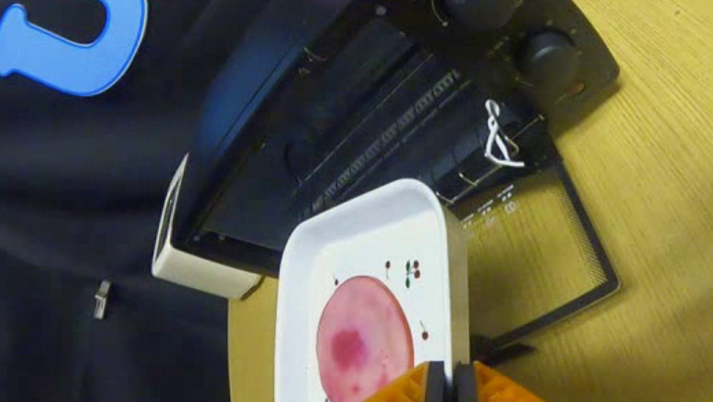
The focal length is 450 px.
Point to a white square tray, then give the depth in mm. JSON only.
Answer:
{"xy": [364, 250], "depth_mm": 228}

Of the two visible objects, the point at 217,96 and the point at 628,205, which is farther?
the point at 217,96

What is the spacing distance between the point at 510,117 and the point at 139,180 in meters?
0.776

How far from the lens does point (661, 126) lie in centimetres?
23.1

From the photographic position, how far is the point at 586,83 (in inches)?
9.58

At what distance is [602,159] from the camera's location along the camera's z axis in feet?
0.855

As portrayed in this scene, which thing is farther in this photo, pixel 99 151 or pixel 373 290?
pixel 99 151

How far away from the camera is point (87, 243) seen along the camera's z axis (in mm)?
813

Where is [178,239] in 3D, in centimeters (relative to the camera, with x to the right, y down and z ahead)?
(-14.4, 3.5, 34.1)

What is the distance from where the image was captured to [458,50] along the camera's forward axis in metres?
0.223

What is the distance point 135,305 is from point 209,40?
58.7 cm

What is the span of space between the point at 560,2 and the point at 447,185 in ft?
0.533

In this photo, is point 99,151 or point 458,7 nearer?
point 458,7

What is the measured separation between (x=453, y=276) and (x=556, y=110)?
170 mm

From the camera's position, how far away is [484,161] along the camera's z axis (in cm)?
27.9

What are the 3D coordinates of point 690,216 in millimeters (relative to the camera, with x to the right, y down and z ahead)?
(183, 12, 199)

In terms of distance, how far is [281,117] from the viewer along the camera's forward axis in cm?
25.2

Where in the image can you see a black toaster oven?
(391, 72)

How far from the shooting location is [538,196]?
294 mm
